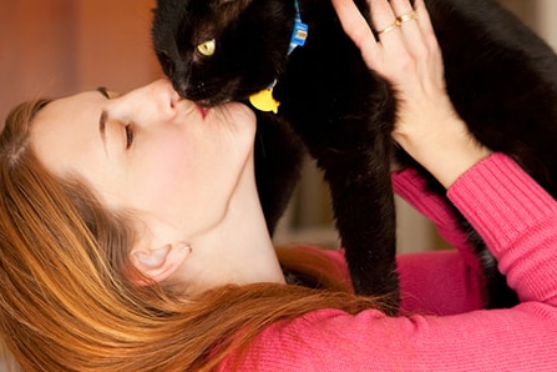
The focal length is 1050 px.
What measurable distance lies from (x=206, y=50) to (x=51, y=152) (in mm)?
300

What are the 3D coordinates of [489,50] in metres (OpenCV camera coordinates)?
(0.24, -0.16, 1.19)

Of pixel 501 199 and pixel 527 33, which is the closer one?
pixel 501 199

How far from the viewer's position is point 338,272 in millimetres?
1258

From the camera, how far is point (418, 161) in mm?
1136

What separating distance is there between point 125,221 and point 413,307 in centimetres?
37

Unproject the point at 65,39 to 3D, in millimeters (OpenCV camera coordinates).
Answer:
(-532, -367, 2686)

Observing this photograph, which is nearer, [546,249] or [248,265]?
[546,249]

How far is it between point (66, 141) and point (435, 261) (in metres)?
0.47

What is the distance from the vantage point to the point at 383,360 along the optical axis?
85 centimetres

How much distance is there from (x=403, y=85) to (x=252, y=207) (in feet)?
0.68

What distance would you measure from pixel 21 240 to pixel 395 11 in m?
0.45

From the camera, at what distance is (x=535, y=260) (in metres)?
0.92

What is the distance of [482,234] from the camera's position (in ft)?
3.15

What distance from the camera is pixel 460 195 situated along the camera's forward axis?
99cm

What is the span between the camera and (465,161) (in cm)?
103

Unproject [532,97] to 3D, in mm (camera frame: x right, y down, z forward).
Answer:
(289, -100, 1177)

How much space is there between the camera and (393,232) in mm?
1164

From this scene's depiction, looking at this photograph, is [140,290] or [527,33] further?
[527,33]

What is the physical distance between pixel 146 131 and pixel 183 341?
0.74ft

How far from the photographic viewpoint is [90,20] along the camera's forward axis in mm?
2673
